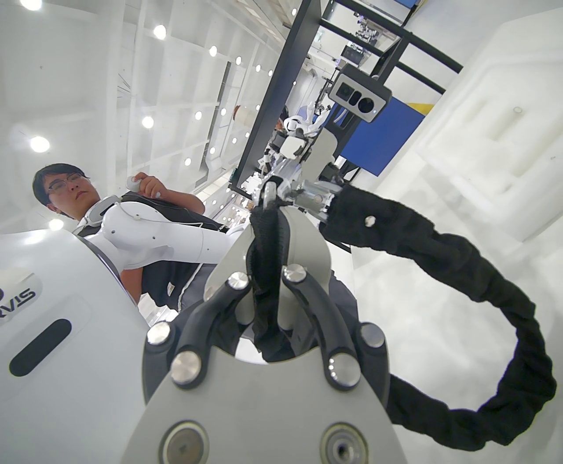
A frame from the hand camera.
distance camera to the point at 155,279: 2.4 feet
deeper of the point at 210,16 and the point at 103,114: the point at 210,16
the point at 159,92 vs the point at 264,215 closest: the point at 264,215
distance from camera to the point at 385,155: 5.9 feet
